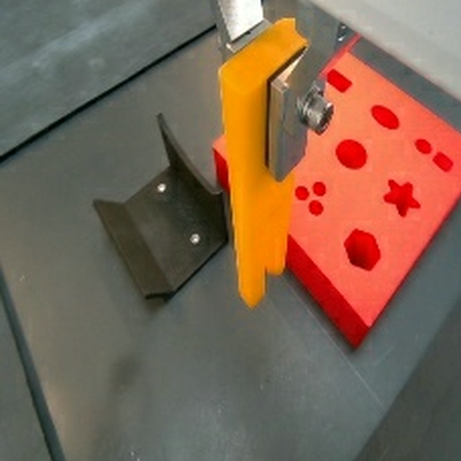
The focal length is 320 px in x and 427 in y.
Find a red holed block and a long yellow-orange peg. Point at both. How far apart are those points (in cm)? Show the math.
Red holed block: at (373, 191), depth ≈ 34.4 cm
Long yellow-orange peg: at (261, 207), depth ≈ 17.1 cm
Offset across the image ≈ 12.7 cm
Depth offset = 34.4 - 17.1 = 17.3 cm
Total distance = √(offset across the image² + depth offset²) = √(12.7² + 17.3²) = 21.5 cm
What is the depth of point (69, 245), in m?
0.38
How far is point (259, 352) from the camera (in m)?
0.32
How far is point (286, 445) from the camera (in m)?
0.28
